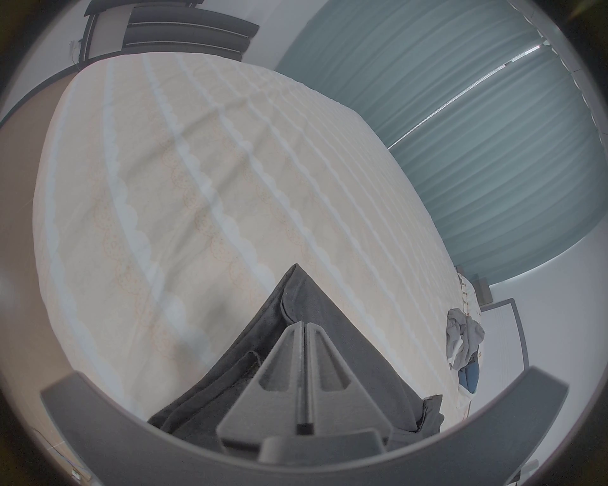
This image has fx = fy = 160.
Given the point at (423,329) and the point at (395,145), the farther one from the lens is the point at (395,145).
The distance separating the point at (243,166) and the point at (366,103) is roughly 170.1 cm.
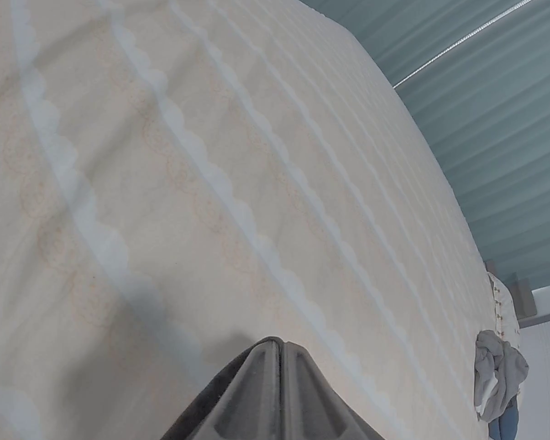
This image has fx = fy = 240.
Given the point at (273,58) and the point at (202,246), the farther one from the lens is the point at (273,58).
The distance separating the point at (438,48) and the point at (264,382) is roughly 168.6 cm.
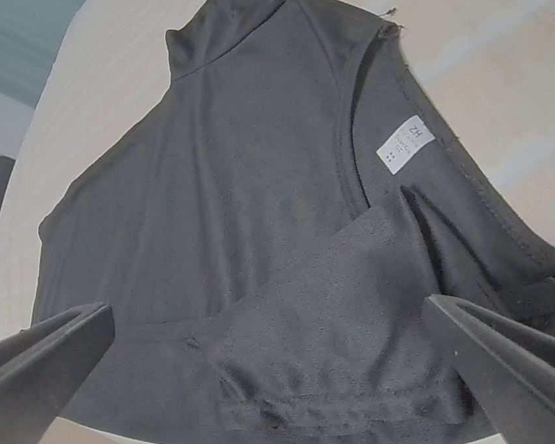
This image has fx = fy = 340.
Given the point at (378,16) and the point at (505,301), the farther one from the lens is the point at (378,16).
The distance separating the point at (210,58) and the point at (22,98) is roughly 280.9 cm.
